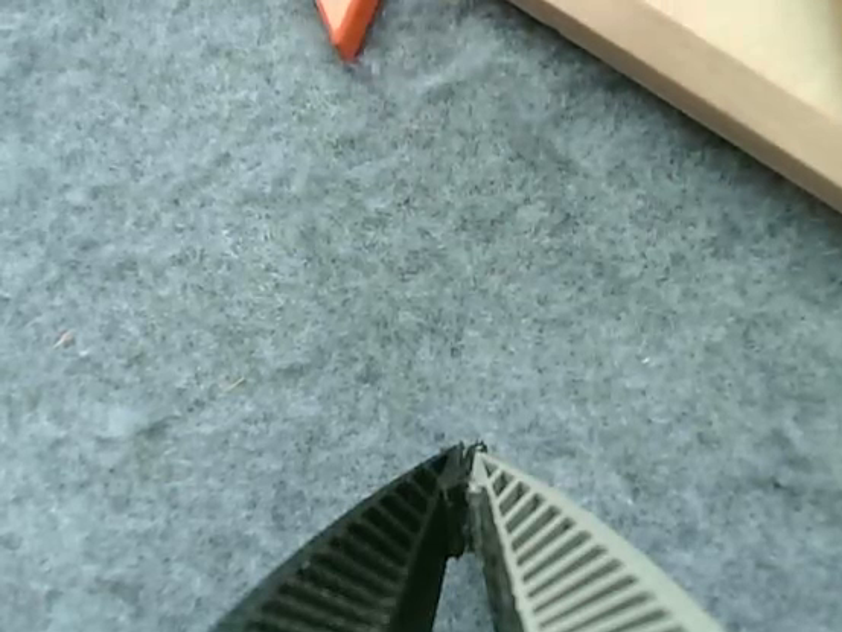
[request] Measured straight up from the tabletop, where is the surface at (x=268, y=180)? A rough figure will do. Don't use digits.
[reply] Zero centimetres
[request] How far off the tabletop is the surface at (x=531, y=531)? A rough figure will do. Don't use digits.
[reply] Three centimetres
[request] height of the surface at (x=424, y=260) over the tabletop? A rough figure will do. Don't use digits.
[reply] Zero centimetres
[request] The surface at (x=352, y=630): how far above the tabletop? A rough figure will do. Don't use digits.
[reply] Five centimetres
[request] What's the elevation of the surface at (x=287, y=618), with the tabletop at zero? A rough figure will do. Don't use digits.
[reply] Five centimetres
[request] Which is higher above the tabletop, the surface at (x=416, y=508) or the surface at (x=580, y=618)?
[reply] The surface at (x=580, y=618)
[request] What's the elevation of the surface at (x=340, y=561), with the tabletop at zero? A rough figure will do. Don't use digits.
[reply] Four centimetres
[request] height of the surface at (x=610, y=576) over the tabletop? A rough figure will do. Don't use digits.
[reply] Four centimetres
